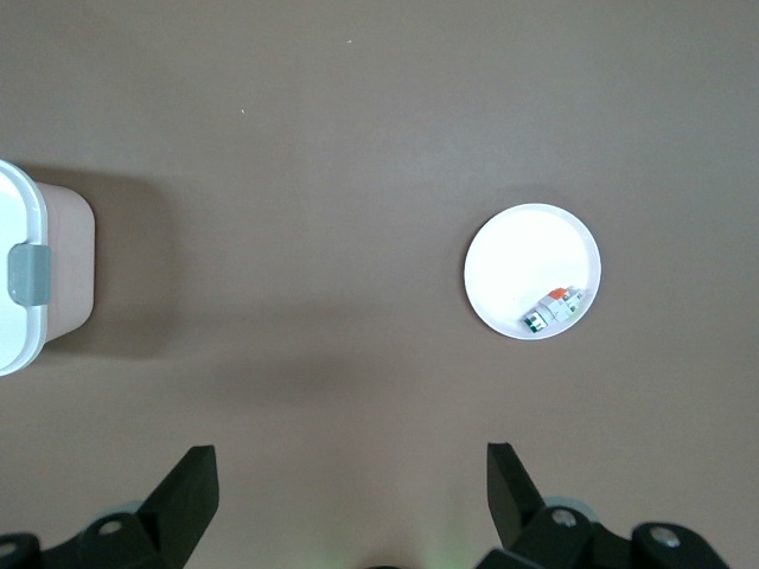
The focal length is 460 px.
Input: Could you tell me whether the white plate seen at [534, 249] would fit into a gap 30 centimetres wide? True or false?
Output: True.
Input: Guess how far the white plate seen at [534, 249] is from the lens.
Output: 62.5 centimetres.
